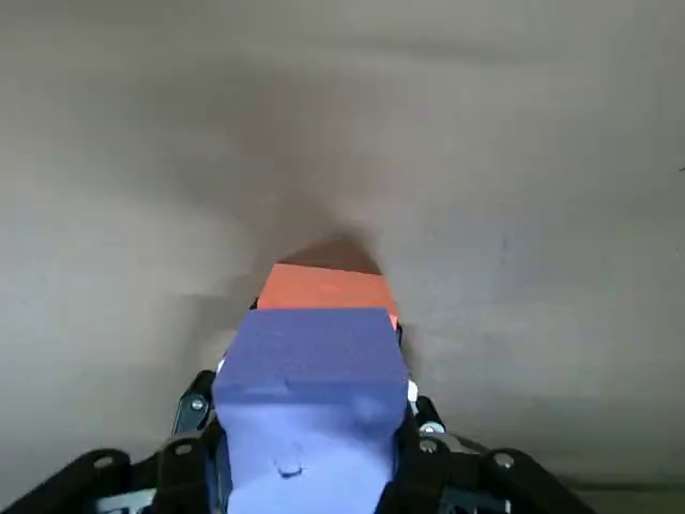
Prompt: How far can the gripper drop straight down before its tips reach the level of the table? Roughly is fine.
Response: 9 centimetres

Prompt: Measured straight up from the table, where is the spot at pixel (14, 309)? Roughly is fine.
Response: 0 centimetres

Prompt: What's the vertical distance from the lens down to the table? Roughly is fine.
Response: 23 centimetres

